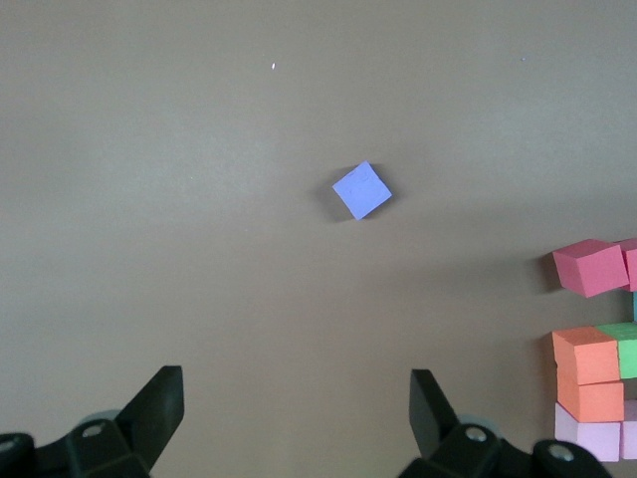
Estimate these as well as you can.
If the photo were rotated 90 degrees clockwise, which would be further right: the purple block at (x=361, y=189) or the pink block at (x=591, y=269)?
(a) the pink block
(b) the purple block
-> (b) the purple block
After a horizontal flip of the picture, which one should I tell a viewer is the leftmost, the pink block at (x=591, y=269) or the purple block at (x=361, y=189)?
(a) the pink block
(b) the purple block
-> (a) the pink block
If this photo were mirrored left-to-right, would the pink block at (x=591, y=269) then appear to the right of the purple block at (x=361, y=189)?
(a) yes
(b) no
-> (b) no
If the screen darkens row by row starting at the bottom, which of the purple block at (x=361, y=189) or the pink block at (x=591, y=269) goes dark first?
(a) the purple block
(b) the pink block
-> (b) the pink block
